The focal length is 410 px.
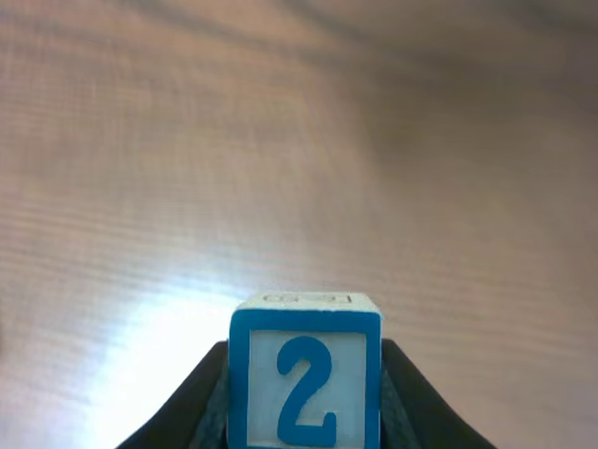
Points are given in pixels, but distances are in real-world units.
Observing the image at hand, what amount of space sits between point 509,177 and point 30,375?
26.1 cm

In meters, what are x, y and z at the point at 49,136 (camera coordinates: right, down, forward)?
(-0.124, -0.044, 0.200)

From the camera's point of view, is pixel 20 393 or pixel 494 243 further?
pixel 20 393

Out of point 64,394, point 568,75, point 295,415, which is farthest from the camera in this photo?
point 64,394

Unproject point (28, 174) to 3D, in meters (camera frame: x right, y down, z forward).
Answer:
(-0.137, -0.025, 0.203)

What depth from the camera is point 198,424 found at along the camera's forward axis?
0.065 m

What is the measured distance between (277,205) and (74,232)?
104 mm

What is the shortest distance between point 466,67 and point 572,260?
102mm

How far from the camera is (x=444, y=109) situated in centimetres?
18.6

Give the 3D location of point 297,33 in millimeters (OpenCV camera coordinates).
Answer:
(-1, -88, 187)

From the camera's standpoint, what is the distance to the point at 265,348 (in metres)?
0.078

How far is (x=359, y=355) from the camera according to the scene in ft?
0.253

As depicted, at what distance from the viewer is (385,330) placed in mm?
197

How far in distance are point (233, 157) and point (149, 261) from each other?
67mm

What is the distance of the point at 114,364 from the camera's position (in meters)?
0.209

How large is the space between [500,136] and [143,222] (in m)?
0.174

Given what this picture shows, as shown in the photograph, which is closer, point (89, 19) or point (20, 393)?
point (89, 19)

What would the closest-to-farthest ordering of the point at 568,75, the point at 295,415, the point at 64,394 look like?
the point at 295,415
the point at 568,75
the point at 64,394

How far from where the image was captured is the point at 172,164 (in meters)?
0.197

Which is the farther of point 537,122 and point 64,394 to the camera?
point 64,394

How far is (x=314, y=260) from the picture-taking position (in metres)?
0.197

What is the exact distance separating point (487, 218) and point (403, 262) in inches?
1.71

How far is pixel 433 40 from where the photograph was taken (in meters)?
0.183
